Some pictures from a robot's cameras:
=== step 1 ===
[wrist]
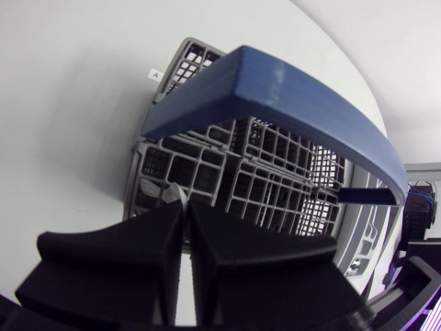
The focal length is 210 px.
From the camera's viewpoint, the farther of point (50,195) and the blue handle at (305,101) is point (50,195).
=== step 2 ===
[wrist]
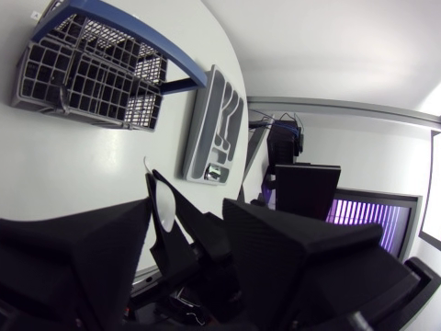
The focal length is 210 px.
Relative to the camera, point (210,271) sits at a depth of 153 mm.
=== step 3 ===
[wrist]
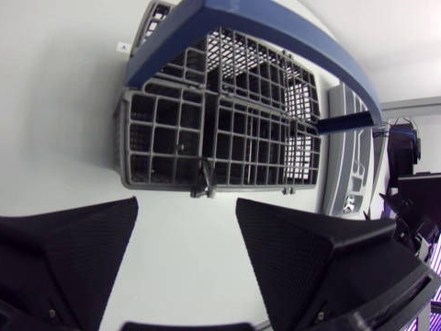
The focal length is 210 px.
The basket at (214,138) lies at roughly 152 mm from the camera.
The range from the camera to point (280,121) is 193 mm.
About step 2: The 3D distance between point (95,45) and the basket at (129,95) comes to 92 mm.
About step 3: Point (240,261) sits 335 mm from the camera.
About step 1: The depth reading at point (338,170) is 217 mm.
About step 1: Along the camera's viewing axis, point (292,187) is 175 mm out.
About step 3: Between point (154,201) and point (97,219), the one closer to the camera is point (97,219).
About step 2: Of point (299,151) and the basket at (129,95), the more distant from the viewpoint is point (299,151).
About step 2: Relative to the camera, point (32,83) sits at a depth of 134 mm.
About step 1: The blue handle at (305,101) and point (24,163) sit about 268 mm from each other.
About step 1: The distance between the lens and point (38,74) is 163 mm.
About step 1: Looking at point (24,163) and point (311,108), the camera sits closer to point (311,108).
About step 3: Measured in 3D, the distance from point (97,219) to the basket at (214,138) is 105 mm.
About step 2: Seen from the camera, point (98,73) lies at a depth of 210 mm.
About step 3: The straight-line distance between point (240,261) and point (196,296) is 97 mm.
